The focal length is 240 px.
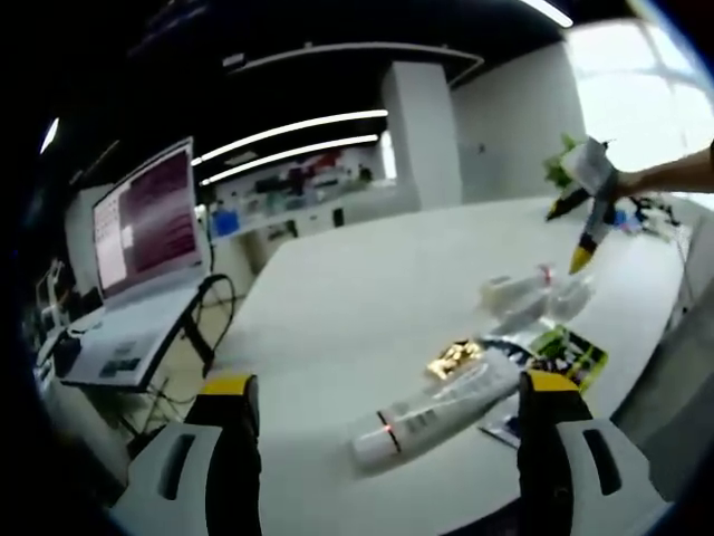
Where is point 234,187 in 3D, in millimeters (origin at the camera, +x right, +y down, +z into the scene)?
(-3191, -1945, 4273)

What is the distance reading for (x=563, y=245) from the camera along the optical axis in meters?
0.508

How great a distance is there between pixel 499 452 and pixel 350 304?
33.9cm

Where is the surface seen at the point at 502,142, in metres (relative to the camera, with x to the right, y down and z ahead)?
(1.516, -1.628, 2.291)

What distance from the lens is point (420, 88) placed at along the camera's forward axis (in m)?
2.125

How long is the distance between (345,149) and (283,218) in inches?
118.98

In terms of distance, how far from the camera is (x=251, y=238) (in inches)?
108.04

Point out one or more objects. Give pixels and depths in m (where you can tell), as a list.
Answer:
- white tube [430,411]: 0.174 m
- packet [569,355]: 0.202 m
- laptop [145,223]
- clear bottles [524,293]

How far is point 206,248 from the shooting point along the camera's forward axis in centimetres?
31.5

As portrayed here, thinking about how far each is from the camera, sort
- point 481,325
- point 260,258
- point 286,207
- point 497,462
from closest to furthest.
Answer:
point 497,462
point 481,325
point 260,258
point 286,207

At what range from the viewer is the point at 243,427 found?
2.41 inches

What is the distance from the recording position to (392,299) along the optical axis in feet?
1.372

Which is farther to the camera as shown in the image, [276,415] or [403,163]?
[403,163]

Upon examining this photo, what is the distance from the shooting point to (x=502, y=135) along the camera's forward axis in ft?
7.354

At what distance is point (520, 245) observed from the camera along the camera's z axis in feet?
1.832

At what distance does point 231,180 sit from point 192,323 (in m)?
5.204

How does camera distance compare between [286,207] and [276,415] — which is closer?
[276,415]

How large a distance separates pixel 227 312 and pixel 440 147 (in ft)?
10.006
